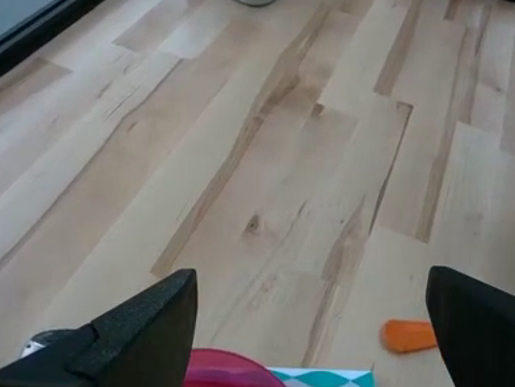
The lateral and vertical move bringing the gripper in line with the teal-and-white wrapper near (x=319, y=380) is 1 inch right and 5 inches down.
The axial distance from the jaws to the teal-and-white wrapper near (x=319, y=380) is 4 inches.
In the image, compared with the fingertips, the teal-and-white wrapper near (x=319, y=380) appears lower.
